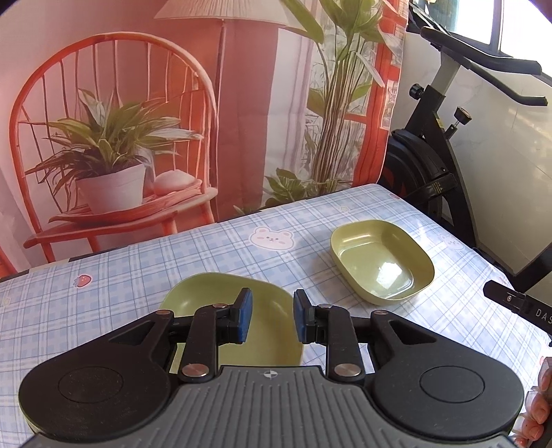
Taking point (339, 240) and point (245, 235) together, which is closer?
point (339, 240)

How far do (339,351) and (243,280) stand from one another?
0.709 ft

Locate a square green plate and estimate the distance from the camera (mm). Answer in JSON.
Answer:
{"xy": [204, 293], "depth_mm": 280}

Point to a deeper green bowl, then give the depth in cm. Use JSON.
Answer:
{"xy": [381, 262], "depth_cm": 36.8}

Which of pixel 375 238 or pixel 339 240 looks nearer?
pixel 339 240

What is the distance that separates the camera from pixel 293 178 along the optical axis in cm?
64.7

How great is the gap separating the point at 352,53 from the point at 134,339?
641 millimetres

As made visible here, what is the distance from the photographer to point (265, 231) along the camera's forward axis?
41.0 centimetres

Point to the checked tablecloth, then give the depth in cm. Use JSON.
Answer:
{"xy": [121, 286], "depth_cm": 30.0}

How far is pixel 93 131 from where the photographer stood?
343 millimetres

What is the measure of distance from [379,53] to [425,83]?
1.692ft

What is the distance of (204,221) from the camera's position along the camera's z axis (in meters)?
0.595

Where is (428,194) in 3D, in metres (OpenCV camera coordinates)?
(0.486, -0.120, 0.686)

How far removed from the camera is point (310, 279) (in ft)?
1.108

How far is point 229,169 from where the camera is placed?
1.810ft

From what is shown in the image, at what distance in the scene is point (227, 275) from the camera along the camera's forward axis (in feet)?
0.913

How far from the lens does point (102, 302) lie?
0.275 metres

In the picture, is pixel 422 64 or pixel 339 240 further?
pixel 422 64

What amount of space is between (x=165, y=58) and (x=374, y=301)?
1.578ft

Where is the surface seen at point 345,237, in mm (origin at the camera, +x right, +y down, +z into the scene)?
(111, 6, 378)
